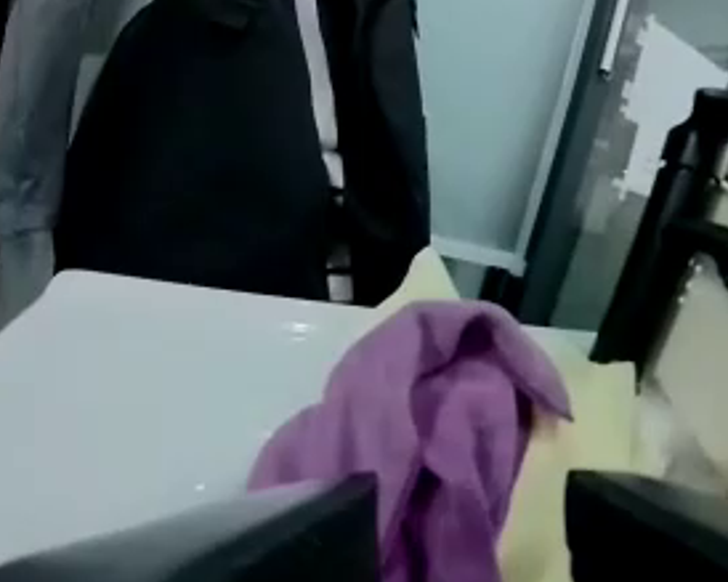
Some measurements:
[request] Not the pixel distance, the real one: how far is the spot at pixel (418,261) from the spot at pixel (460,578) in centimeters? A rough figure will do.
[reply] 15cm
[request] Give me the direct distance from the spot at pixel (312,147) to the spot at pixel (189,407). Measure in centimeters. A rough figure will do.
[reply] 22cm
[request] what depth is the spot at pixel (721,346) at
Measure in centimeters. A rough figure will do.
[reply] 17cm
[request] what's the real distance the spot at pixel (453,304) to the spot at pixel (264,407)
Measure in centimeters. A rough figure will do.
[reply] 10cm
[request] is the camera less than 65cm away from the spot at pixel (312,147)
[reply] Yes
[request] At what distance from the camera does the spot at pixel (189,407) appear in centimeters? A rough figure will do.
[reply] 17cm
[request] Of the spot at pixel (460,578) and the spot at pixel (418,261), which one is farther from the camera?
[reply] The spot at pixel (418,261)
